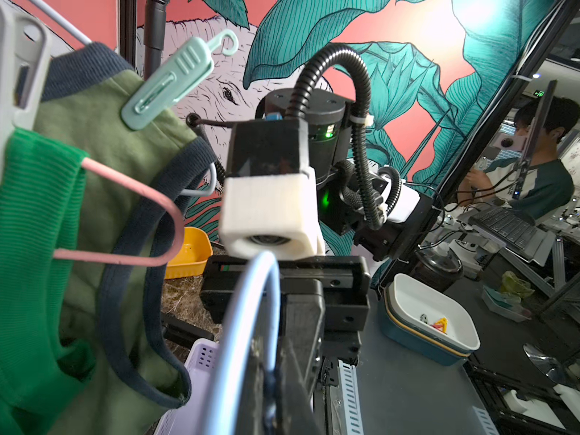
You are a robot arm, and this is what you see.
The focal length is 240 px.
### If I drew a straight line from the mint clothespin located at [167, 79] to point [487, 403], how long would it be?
102.9 centimeters

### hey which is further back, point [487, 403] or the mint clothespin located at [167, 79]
Point [487, 403]

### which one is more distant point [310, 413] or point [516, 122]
Point [516, 122]

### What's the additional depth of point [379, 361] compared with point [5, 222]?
64.4 centimeters

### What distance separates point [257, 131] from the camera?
8.0 centimeters

